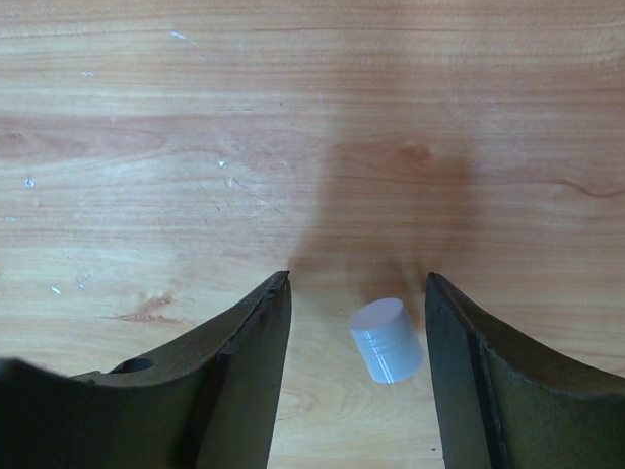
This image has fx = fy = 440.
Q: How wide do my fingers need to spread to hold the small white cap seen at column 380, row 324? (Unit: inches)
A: 0.7
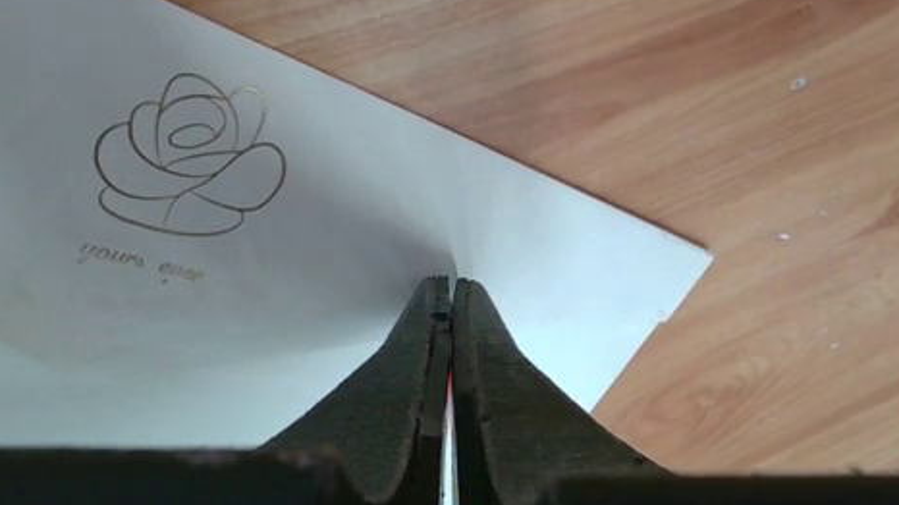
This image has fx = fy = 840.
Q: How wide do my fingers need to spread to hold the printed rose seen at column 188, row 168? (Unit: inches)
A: 1.0
